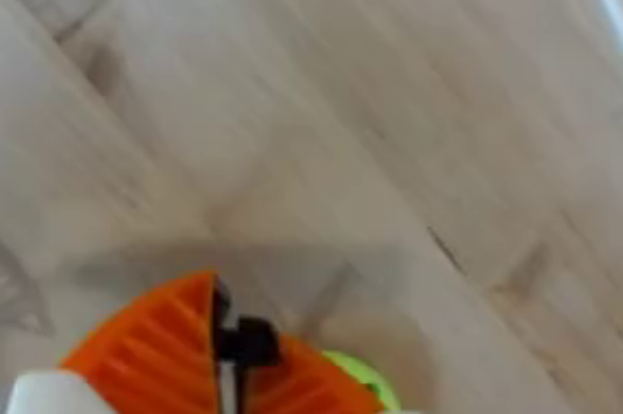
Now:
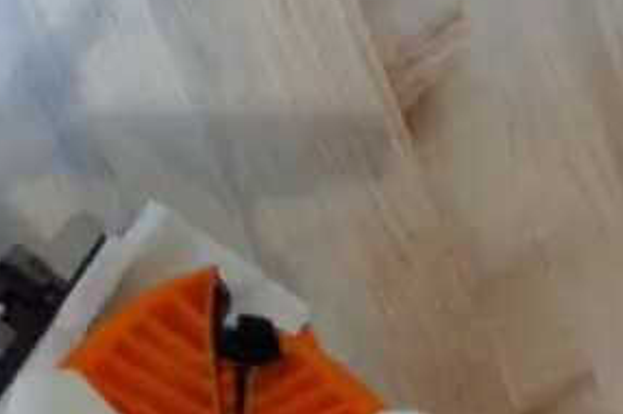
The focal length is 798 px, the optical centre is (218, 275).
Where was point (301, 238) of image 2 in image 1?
[24, 212]
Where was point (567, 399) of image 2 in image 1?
[337, 299]
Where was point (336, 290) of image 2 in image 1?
[73, 252]
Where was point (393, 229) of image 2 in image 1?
[109, 181]
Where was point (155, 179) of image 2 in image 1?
out of view
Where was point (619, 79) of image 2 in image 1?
out of view
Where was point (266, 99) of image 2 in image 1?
out of view
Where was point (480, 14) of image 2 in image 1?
out of view
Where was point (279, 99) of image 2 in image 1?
out of view
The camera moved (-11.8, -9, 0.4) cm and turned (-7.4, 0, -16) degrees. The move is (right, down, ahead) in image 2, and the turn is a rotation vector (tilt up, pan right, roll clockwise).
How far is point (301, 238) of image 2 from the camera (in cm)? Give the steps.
In image 1: (24, 212)
Lens distortion: small
With the camera's turn undone = (24, 212) rotated by (7.4, 0, 16) degrees = (60, 55)
Disparity in x = 60 - 301 = -241 px
Pixels from centre = 60 - 218 = -158 px
Depth = (focal length * move right - pixels from centre * move ahead) / disparity = (798 * (-11.8) - (-158) * 0.4) / (-241) = (-9416.4 - (-63.2)) / (-241) = -9353.2 / (-241) = 38.8 cm
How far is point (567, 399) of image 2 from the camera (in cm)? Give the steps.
In image 1: (337, 299)
Lens distortion: small
With the camera's turn undone = (337, 299) rotated by (7.4, 0, 16) degrees = (340, 229)
Disparity in x = 340 - 567 = -227 px
Pixels from centre = 340 - 218 = 122 px
Depth = (focal length * move right - pixels from centre * move ahead) / disparity = (798 * (-11.8) - 122 * 0.4) / (-227) = (-9416.4 - 48.8) / (-227) = -9465.2 / (-227) = 41.7 cm
